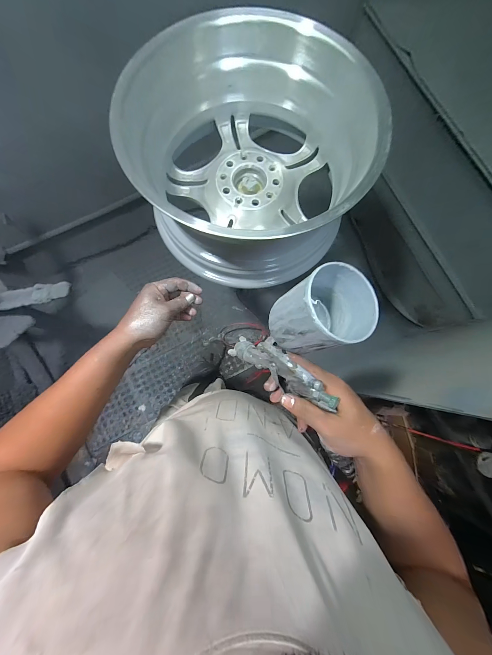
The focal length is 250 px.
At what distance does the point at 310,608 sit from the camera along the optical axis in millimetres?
159

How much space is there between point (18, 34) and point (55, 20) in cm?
12.0

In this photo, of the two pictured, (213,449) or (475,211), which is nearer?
(213,449)

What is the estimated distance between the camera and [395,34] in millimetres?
914

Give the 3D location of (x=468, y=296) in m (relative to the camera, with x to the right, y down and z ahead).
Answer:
(0.954, -0.131, 1.063)

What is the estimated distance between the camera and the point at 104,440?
1.40m

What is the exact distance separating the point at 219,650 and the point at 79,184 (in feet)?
5.24

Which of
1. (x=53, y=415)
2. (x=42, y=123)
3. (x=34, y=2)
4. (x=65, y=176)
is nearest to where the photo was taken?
(x=53, y=415)

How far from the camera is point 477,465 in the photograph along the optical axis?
39.64 inches

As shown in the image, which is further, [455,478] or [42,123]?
[455,478]

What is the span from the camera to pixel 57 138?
103.7 centimetres

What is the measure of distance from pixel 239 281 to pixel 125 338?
309mm

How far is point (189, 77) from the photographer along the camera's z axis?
49.8 centimetres

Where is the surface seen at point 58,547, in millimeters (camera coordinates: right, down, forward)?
(-120, 141, 159)

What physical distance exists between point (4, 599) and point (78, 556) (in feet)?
0.11

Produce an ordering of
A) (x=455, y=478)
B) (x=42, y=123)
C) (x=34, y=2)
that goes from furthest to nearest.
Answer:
1. (x=455, y=478)
2. (x=42, y=123)
3. (x=34, y=2)

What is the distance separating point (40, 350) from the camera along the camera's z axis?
4.964ft

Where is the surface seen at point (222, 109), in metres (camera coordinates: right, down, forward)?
(-0.056, -0.523, 0.595)

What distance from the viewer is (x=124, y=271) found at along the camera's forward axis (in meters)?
1.63

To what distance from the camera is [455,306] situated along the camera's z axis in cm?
114.5

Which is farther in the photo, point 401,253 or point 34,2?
point 401,253

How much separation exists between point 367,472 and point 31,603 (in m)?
0.32

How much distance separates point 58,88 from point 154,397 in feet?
4.60
